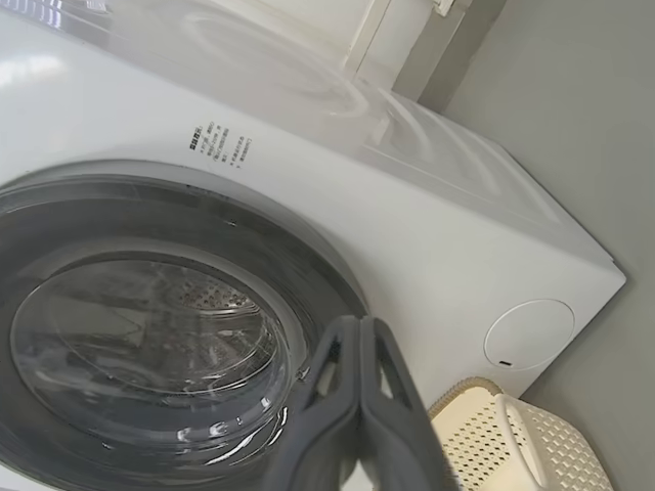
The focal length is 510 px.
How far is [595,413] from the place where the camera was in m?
0.539

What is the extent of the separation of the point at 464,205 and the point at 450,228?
0.026 metres

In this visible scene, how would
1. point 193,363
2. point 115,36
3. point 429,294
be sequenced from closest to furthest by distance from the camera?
point 115,36 < point 429,294 < point 193,363

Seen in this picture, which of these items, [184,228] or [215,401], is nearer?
[184,228]

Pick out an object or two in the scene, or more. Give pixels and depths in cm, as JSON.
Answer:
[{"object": "washing machine", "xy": [385, 209], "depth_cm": 46.3}]

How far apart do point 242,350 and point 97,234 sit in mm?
233

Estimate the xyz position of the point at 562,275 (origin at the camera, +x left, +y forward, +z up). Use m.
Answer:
(-0.248, 0.520, -0.033)

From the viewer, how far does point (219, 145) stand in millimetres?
420

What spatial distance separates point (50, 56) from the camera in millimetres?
374

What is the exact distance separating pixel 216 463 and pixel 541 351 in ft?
1.367

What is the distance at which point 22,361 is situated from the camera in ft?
1.780

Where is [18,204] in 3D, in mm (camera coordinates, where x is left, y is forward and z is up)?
(238, 390, 32)

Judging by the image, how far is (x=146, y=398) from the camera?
2.062 ft

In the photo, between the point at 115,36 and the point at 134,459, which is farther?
the point at 134,459

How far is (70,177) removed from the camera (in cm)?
39.5

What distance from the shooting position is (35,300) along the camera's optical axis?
1.614ft

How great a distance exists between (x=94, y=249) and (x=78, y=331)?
6.41 inches

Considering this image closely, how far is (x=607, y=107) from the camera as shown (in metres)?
0.691
